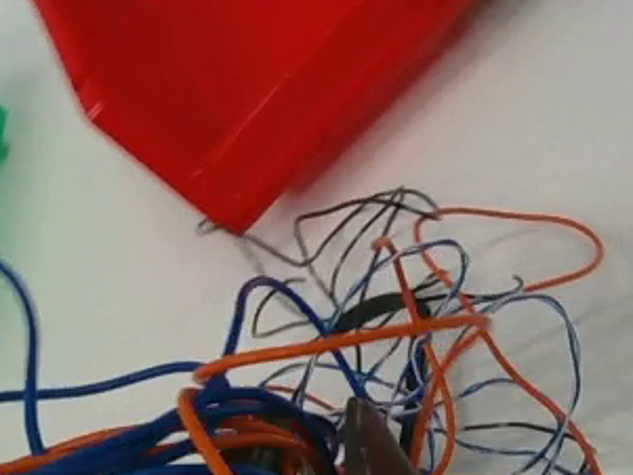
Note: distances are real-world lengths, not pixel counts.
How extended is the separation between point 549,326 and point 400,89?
0.360ft

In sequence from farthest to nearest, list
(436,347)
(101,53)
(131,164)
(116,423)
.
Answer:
(131,164) → (116,423) → (101,53) → (436,347)

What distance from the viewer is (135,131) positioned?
0.29m

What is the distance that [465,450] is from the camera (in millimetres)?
259

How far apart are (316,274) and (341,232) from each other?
0.060 feet

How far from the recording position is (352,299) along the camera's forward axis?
11.85 inches

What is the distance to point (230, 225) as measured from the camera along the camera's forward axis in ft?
1.00

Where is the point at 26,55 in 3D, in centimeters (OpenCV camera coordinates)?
(-16.0, -9.9, 47.4)

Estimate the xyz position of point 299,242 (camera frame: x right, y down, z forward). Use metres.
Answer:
(-0.006, 0.002, 0.324)

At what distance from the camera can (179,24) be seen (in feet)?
1.30

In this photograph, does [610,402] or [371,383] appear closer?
[610,402]

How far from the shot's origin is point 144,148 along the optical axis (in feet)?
0.96

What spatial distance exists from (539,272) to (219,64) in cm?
18.1

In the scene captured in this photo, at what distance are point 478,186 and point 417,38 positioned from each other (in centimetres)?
5.3

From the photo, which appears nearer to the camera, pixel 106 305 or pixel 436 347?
pixel 436 347

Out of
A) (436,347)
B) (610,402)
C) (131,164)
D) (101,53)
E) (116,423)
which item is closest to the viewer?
(610,402)

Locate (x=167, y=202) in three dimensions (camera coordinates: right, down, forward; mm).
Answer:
(-66, -15, 374)

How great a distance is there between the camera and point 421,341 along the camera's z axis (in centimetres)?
27.4

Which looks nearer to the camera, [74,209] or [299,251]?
[299,251]

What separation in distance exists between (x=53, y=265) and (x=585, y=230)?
262 millimetres

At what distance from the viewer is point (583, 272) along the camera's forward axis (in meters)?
0.25

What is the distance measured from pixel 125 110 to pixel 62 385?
0.504 feet

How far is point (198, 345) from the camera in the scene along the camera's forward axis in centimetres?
34.0
